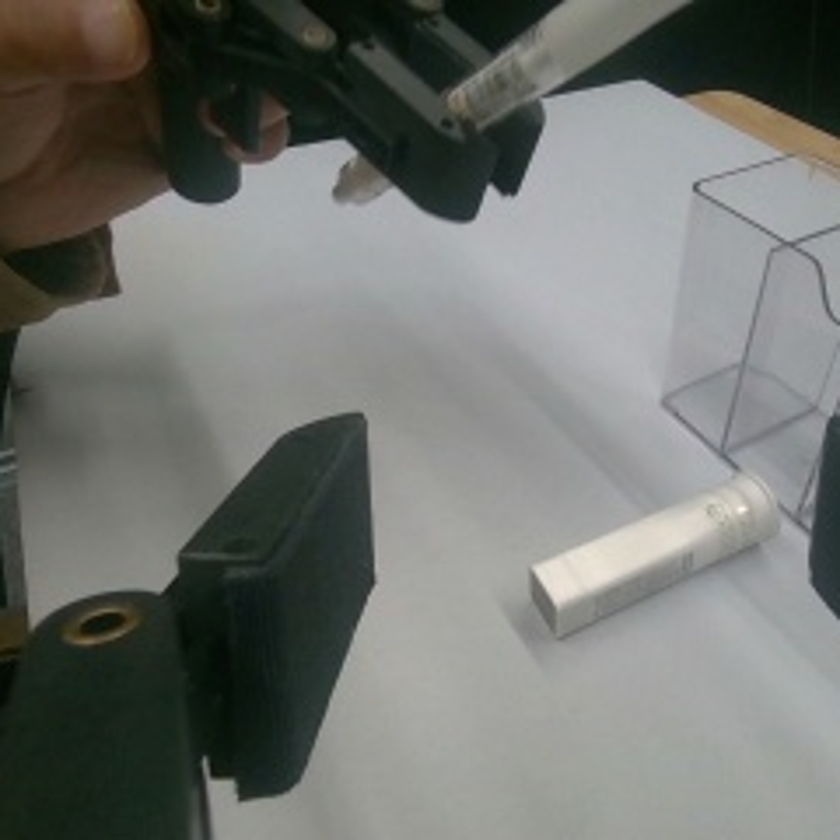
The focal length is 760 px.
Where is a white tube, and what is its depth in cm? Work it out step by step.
Position in the image: (621, 568)
Endpoints: (536, 606), (776, 499)
Size in pixels = √((776 - 536)² + (606 - 499)²) = 263 px
Real size ≈ 9.2 cm
Depth = focal length × real size / size in pixels = 760 × 9.2 / 263 = 26.6 cm
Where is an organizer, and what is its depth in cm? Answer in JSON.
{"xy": [817, 288], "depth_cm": 23.8}
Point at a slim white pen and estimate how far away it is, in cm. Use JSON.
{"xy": [533, 68], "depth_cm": 15.1}
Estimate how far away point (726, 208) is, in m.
0.260
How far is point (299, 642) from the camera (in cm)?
7.2
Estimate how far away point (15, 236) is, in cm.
26.9
